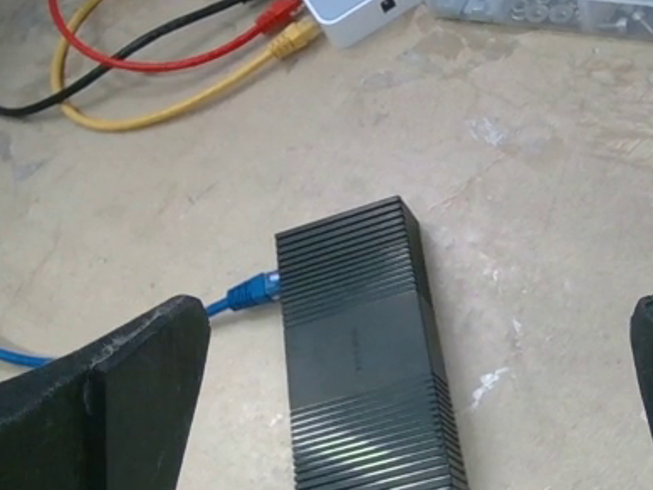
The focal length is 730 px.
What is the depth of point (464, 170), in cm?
37.3
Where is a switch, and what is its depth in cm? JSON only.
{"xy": [370, 359], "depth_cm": 31.1}
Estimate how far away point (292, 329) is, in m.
0.329
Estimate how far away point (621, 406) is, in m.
0.298
